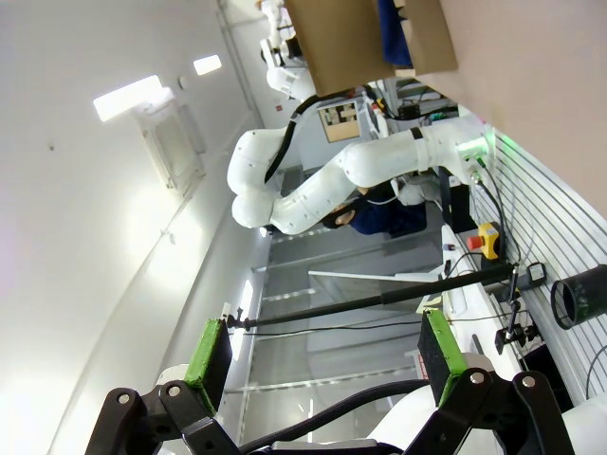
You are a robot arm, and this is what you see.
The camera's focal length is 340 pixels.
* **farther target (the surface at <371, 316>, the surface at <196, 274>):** The surface at <371, 316>.
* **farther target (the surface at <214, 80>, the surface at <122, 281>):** The surface at <214, 80>.
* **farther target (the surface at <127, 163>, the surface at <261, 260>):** The surface at <261, 260>.
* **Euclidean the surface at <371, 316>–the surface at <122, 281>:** 2.41 metres.
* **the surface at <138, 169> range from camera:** 2.47 metres.
